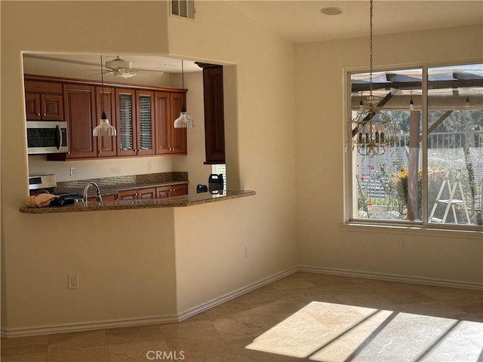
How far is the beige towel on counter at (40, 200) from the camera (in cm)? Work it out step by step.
Endpoints: (25, 201), (58, 197)
Real size ≈ 25.7 cm
Size in pixels = √((58 - 25)² + (201 - 197)²) = 33 px
Focal length ≈ 560 px
Depth = focal length · real size / size in pixels = 560 · 25.7 / 33 = 436.1 cm
